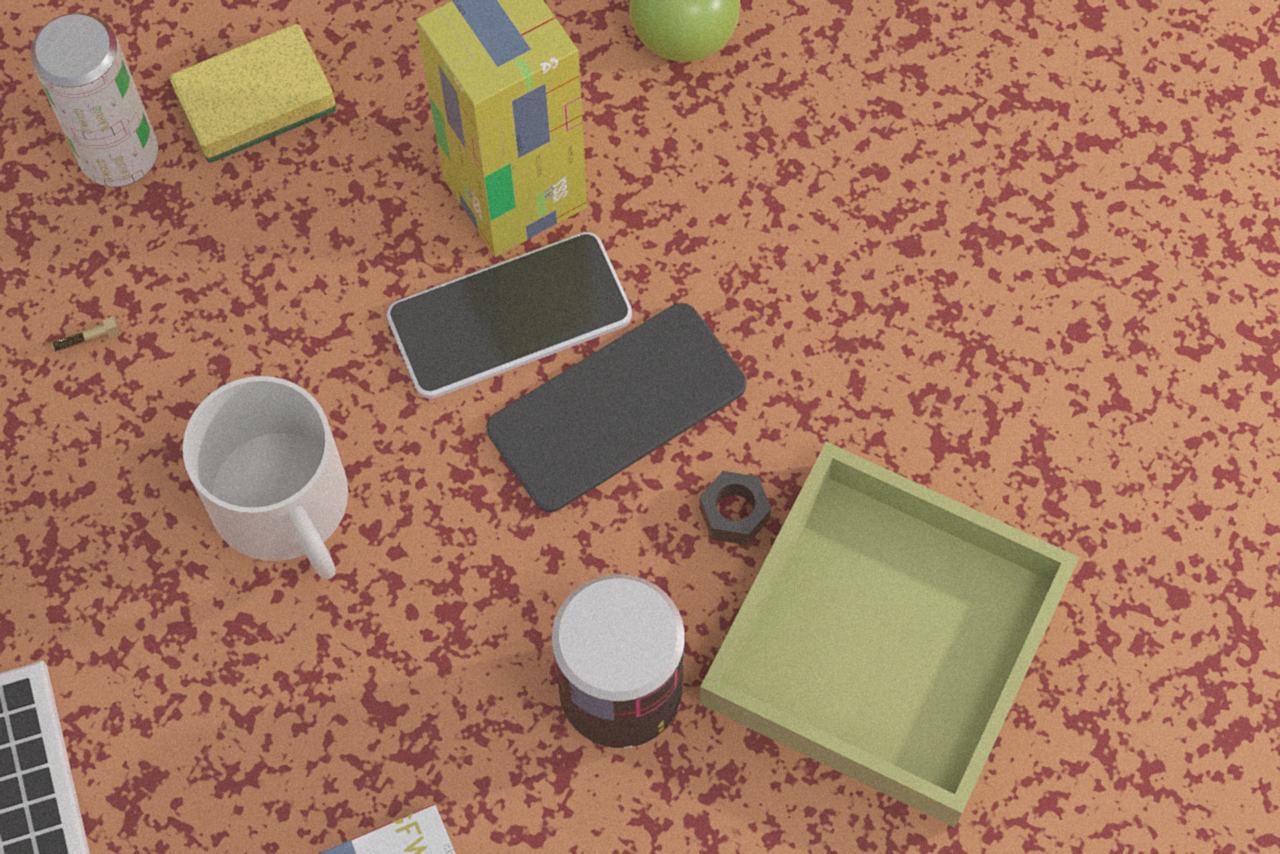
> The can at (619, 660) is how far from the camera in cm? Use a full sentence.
The z-distance from the camera to the can at (619, 660) is 128 centimeters.
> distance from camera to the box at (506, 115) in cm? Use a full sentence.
The box at (506, 115) has a depth from the camera of 136 centimeters.
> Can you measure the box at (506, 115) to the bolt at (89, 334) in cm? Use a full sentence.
The actual distance between the box at (506, 115) and the bolt at (89, 334) is close to 32 centimeters.
